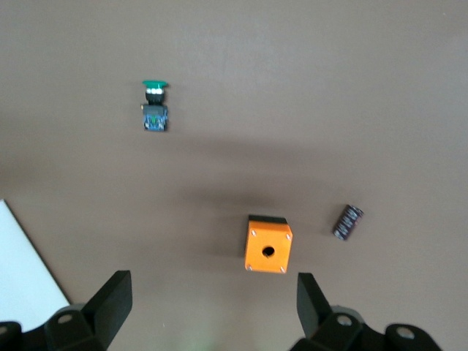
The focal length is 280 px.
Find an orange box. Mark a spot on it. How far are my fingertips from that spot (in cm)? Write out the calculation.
Where the fingertips would meet: at (217, 279), depth ≈ 16.4 cm
Orange box: at (268, 234), depth ≈ 47.5 cm
Forward = object depth - fingertip depth = 47.5 - 16.4 = 31.1 cm
Right of the fingertips ≈ 6.6 cm
Down from the fingertips ≈ 3.7 cm
Total distance = √(forward² + right² + down²) = √(31.1² + 6.6² + 3.7²) = 32.0 cm
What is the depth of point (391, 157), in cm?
50.0
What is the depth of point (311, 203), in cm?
52.5
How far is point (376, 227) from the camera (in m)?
0.54
